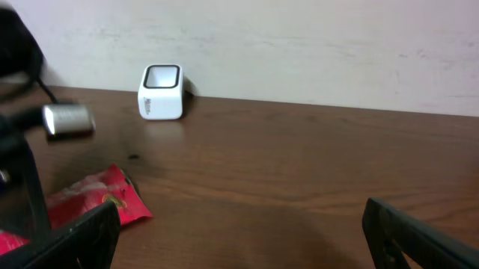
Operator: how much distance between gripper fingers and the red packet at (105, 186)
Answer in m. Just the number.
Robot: 0.266
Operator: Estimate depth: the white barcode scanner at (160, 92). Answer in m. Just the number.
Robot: 0.478
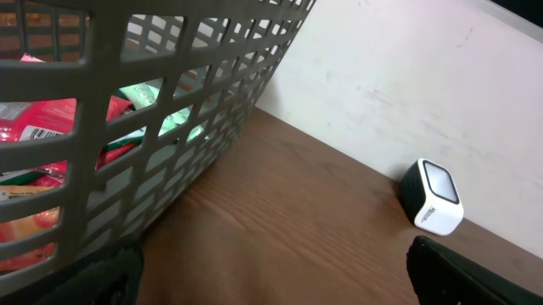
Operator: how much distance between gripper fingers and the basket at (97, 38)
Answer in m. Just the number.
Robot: 0.080
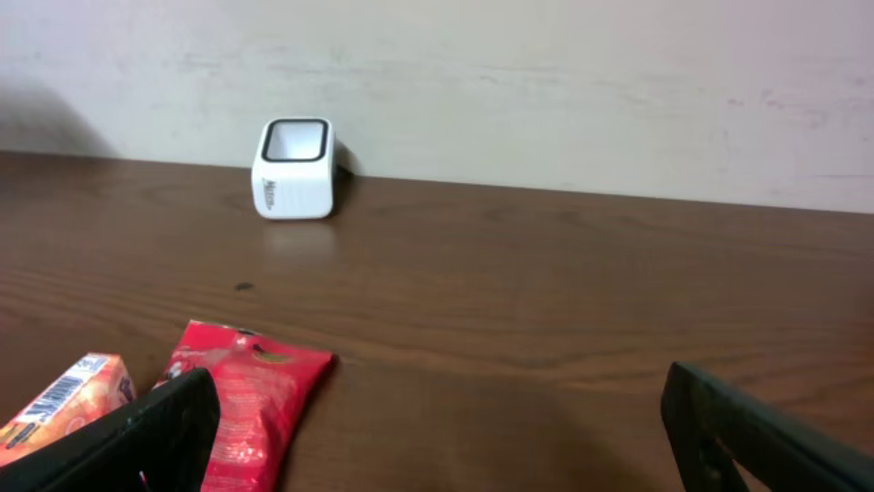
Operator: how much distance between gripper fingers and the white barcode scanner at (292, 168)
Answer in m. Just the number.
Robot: 0.428
